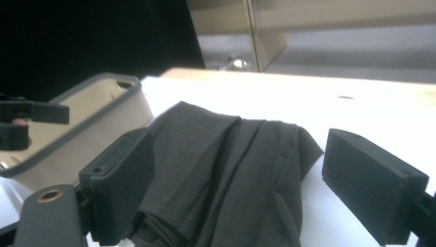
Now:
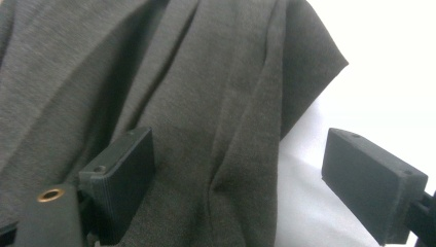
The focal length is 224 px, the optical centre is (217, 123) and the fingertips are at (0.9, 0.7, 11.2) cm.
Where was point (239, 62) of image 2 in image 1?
[282, 146]
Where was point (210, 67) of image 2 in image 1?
[267, 150]
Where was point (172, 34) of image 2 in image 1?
[247, 138]
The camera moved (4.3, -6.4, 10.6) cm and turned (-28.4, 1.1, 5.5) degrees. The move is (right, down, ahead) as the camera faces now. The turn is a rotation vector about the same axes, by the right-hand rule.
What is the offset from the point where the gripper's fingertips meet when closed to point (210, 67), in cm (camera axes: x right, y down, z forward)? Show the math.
Same point in image 1: (267, 150)
Lens distortion: small
Without the rotation = (267, 150) rotated by (28.4, -1.1, -5.5) degrees = (263, 30)
Shift in x = 263 − 210 = 53 px
Pixels from centre = 263 − 217 = 46 px
Depth = (focal length × move right − pixels from centre × move ahead) ÷ shift = (224 × 4.3 − 46 × 10.6) ÷ 53 = (963.2 − 487.6) ÷ 53 = 475.6 ÷ 53 = 9.0 cm
Right of the camera = (x − centre x) × depth ÷ focal length = (210 − 217) × 9.0 ÷ 224 = -0.3 cm
Down from the camera = (y − centre y) × depth ÷ focal length = (67 − 123) × 9.0 ÷ 224 = -2.2 cm
Offset = (right, down, depth) − fingertips = (-0.3, -2.2, 9.0) − (0.9, 0.7, 11.2) = (-1.2, -2.9, -2.2) cm
If I closed now, would that point be between the fingertips? no
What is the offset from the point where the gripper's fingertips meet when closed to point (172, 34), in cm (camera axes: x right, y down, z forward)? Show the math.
Same point in image 1: (247, 138)
Lens distortion: small
Without the rotation = (247, 138) rotated by (28.4, -1.1, -5.5) degrees = (241, 18)
Shift in x = 241 − 172 = 69 px
Pixels from centre = 241 − 217 = 24 px
Depth = (focal length × move right − pixels from centre × move ahead) ÷ shift = (224 × 4.3 − 24 × 10.6) ÷ 69 = (963.2 − 254.4) ÷ 69 = 708.8 ÷ 69 = 10.3 cm
Right of the camera = (x − centre x) × depth ÷ focal length = (172 − 217) × 10.3 ÷ 224 = -2.1 cm
Down from the camera = (y − centre y) × depth ÷ focal length = (34 − 123) × 10.3 ÷ 224 = -4.1 cm
Offset = (right, down, depth) − fingertips = (-2.1, -4.1, 10.3) − (0.9, 0.7, 11.2) = (-3.0, -4.8, -0.9) cm
If I closed now, would that point be between the fingertips? no
